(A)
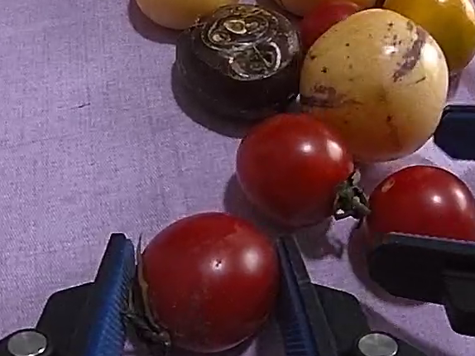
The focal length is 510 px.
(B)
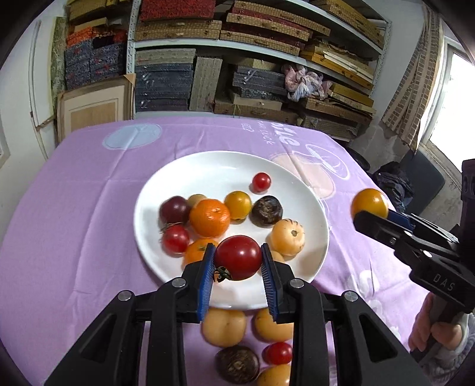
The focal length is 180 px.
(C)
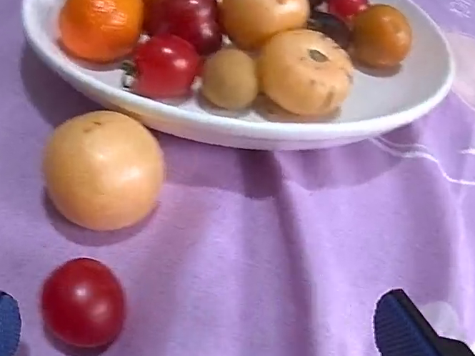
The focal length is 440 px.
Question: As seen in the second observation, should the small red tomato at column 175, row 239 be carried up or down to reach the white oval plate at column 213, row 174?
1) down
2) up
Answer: 2)

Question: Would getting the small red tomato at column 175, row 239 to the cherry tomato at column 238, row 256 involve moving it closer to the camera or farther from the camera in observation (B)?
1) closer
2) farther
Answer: 1)

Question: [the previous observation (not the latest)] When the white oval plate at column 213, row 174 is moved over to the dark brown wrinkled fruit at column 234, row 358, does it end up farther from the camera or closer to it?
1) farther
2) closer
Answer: 2)

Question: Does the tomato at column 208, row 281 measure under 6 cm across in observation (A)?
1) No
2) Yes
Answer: 2)

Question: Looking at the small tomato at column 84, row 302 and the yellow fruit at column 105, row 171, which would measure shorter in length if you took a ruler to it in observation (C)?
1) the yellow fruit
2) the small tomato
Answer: 2)

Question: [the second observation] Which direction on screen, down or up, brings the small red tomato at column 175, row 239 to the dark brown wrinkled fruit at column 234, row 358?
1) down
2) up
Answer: 1)

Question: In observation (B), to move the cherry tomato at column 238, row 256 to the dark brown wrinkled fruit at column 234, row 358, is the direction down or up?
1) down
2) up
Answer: 1)

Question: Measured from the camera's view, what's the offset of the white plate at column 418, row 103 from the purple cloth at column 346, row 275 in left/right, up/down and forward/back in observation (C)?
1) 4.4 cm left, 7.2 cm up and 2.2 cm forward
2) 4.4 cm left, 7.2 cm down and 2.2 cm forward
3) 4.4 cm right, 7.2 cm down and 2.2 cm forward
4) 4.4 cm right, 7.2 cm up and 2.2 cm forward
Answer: 4)

